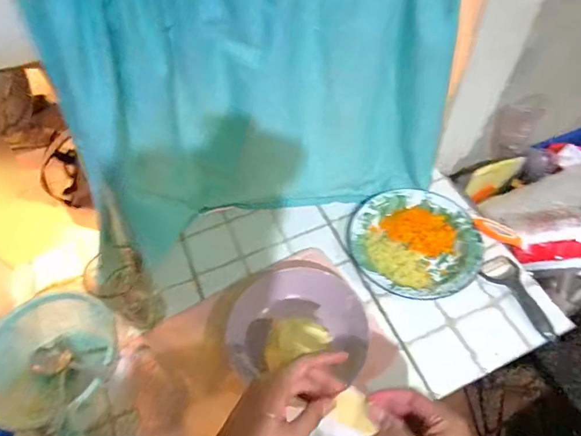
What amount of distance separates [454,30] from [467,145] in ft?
1.149

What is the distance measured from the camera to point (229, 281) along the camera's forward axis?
706 millimetres

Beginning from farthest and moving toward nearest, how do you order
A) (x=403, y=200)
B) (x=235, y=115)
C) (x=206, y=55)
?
1. (x=403, y=200)
2. (x=235, y=115)
3. (x=206, y=55)

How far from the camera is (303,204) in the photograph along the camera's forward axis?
2.521 ft

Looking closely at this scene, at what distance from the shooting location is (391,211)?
73.8cm

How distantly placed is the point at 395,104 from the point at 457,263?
0.280m

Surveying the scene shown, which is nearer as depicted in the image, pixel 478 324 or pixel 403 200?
pixel 478 324

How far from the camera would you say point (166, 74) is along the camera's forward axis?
0.470 m

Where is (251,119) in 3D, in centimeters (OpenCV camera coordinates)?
(-5.4, -13.6, 58.4)

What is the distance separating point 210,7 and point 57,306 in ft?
1.910

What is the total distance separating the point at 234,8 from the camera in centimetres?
43.4

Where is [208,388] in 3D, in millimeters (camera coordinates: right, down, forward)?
(-114, 240, 595)

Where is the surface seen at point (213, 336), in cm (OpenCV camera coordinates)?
(-11.5, 17.7, 63.3)

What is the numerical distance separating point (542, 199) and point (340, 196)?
1.200 feet

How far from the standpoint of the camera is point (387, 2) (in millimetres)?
484

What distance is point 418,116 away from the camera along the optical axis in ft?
2.097

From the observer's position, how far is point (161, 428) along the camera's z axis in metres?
0.574

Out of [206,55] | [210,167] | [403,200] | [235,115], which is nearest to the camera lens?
[206,55]

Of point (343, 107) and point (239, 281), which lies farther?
point (239, 281)

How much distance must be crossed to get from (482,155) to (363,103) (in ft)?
1.459

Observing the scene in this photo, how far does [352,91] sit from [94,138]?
33.3 centimetres

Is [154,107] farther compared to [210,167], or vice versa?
[210,167]

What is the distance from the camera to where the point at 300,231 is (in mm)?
747
